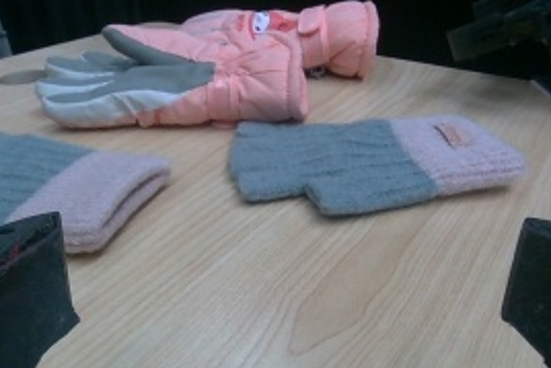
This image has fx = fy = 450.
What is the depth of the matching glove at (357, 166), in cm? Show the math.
Real size: about 16.1 cm
Edges: (231, 170), (523, 161)
Size in the image = sqrt((523 - 231)^2 + (170 - 161)^2) = 292 px
Distance from the camera = focal length * real size / size in the image = 450 * 16.1 / 292 = 24.8 cm
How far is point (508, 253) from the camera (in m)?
0.20
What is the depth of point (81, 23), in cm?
150.8
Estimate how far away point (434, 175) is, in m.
0.24
